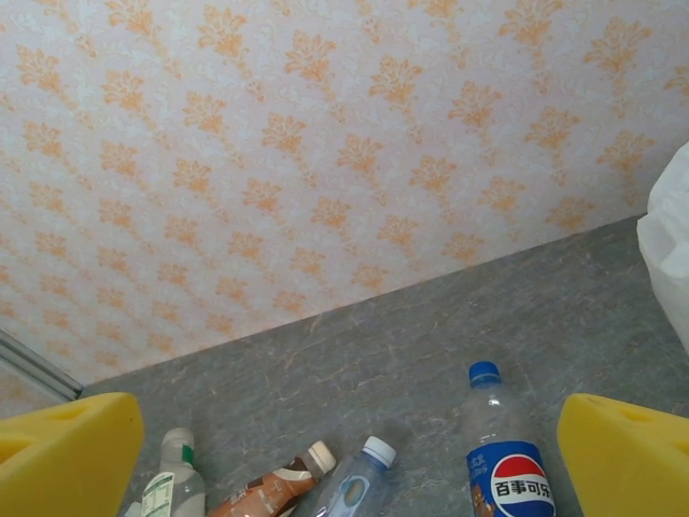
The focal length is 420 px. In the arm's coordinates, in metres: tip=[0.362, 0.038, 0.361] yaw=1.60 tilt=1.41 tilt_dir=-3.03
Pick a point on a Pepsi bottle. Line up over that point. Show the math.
Pepsi bottle: at (506, 475)
Spot straight below the gripper: below the image
Error right in the image ≈ -0.004 m
Error up in the image ≈ 0.113 m
Image right, in the arm's axes = (cos(yaw), sin(yaw)) = (cos(1.60), sin(1.60)) = (-0.029, 1.000)
Image up, in the arm's axes = (-sin(yaw), cos(yaw)) = (-1.000, -0.029)
Move = error right · image right + error up · image up = -0.004 · (-0.029, 1.000) + 0.113 · (-1.000, -0.029) = (-0.113, -0.007) m
New position = tip + move = (0.362, 0.038) + (-0.113, -0.007) = (0.249, 0.031) m
Length of the move = √((-0.113)² + (-0.007)²) = 0.113 m
Lined up before the move (within 0.02 m)? 0.113 ≥ 0.02, so no
